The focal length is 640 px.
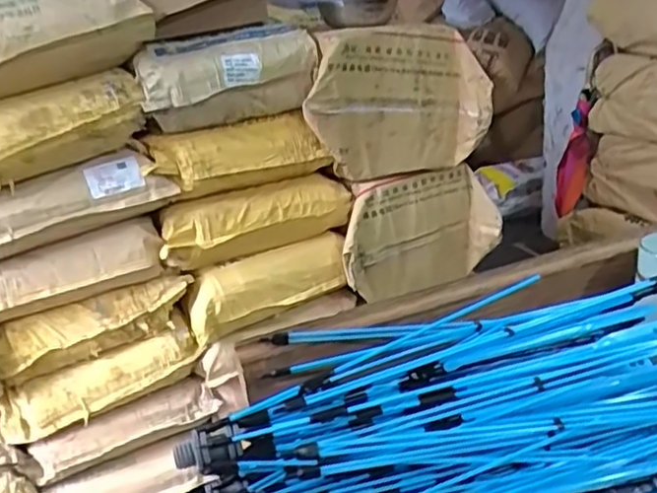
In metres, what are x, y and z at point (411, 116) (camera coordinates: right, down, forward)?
(0.180, -0.281, 1.393)

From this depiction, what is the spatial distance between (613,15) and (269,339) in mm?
1890

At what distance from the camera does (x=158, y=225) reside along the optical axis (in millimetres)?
1328

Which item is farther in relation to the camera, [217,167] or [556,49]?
[556,49]

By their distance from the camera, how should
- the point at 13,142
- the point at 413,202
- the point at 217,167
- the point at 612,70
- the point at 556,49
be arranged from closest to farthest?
the point at 13,142
the point at 217,167
the point at 413,202
the point at 612,70
the point at 556,49

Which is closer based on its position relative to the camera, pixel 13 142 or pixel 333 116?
pixel 13 142

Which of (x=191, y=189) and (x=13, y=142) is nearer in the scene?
(x=13, y=142)

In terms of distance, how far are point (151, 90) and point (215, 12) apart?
0.198 meters

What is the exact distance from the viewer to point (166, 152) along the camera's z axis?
1.252 meters

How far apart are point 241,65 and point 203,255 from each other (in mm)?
395

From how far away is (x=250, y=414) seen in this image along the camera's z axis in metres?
0.362

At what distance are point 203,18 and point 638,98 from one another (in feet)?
4.414

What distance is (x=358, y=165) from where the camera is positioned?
1.377 m

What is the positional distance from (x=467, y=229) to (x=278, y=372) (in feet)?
3.962

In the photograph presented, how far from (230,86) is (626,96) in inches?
51.82

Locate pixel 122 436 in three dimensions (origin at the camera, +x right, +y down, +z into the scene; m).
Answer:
(-0.430, 0.396, 1.340)

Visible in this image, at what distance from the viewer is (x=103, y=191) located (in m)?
1.226

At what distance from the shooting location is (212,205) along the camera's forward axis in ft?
4.317

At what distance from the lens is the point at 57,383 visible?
4.238ft

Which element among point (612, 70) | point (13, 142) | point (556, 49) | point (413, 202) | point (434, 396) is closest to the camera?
point (434, 396)

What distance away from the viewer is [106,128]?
1.191 m

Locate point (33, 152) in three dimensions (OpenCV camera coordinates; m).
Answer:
(-0.519, -0.166, 1.130)

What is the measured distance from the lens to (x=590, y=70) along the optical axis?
2.033 metres
